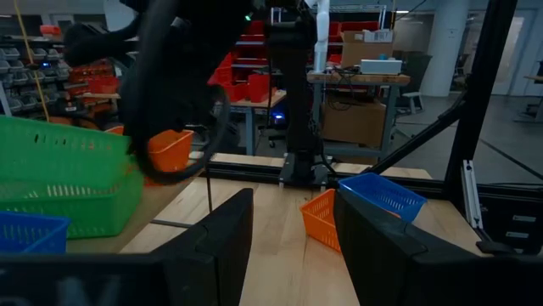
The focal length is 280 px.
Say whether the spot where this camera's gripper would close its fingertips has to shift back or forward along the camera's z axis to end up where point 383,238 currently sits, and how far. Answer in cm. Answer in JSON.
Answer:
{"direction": "back", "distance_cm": 3.9}

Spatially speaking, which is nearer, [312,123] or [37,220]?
[37,220]

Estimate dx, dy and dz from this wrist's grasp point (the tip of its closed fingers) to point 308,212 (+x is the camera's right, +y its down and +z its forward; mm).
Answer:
(56, 87, 404)

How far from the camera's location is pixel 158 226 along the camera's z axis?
0.574 m

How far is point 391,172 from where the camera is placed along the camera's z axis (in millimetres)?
840

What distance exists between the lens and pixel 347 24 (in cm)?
432.1

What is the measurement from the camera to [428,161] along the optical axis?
2.856 metres

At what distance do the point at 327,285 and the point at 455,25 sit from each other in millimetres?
5514

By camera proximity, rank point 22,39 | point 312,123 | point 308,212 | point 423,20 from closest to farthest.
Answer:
point 308,212 → point 312,123 → point 22,39 → point 423,20

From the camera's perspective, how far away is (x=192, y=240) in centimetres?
6.5

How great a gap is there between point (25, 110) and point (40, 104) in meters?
0.182

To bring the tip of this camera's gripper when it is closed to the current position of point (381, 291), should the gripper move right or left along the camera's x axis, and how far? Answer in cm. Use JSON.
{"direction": "right", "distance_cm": 1.8}

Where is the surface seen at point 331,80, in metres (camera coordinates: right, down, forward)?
(0.476, -0.617, 2.247)

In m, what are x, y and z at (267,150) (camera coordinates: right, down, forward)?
(-0.063, -0.056, 3.140)

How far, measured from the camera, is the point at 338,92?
2.636 m

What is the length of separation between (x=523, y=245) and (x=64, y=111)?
4380mm

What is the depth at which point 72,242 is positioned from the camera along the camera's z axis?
0.961 feet

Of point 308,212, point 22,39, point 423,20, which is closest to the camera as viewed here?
point 308,212

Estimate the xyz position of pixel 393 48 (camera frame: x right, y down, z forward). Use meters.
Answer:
(1.099, -0.985, 2.497)

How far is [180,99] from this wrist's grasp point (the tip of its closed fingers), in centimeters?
15.7

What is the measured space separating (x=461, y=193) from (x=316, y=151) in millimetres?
355

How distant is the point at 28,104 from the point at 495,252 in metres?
4.566

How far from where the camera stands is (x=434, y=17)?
14.855 ft

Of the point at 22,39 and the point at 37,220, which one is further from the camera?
the point at 22,39

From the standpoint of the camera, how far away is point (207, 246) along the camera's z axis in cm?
6.2

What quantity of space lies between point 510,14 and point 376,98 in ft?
7.457
